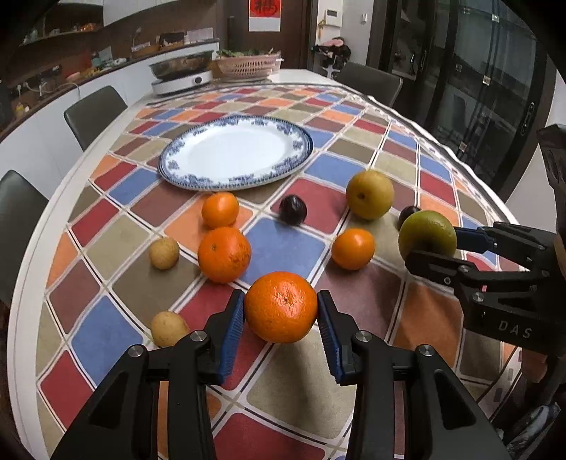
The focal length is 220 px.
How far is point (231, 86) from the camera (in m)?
0.60
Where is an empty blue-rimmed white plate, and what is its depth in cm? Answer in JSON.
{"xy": [212, 182], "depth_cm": 22.3}
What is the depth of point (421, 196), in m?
0.25
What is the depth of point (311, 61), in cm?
171.5
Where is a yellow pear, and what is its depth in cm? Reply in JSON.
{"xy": [370, 195], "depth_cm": 18.1}
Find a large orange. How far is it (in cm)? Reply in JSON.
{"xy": [281, 307], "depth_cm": 9.7}
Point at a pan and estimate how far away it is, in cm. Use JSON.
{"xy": [183, 65], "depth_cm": 51.9}
